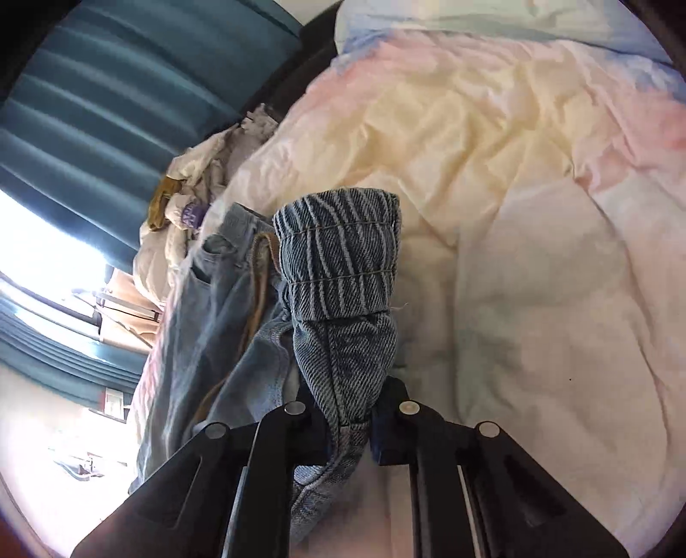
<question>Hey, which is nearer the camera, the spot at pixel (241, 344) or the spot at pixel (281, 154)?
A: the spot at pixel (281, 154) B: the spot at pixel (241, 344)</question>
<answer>B: the spot at pixel (241, 344)</answer>
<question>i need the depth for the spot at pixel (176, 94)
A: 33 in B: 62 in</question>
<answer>A: 33 in</answer>
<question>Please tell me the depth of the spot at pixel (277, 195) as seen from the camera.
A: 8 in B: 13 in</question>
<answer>B: 13 in</answer>
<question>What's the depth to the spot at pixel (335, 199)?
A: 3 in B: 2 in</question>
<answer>A: 3 in</answer>
